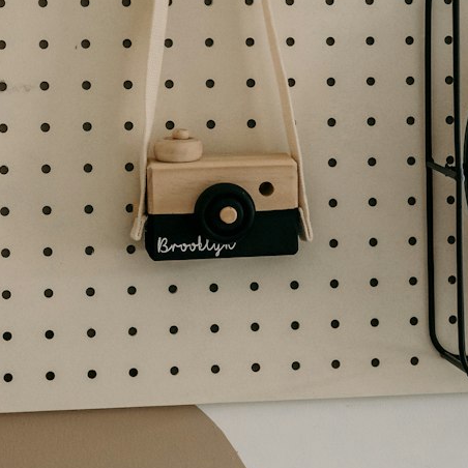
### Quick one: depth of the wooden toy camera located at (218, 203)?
About 107.4 centimetres.

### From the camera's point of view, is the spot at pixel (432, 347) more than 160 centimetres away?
No.

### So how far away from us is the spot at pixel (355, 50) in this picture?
About 114.7 centimetres.

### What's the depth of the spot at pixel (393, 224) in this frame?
About 115.3 centimetres.

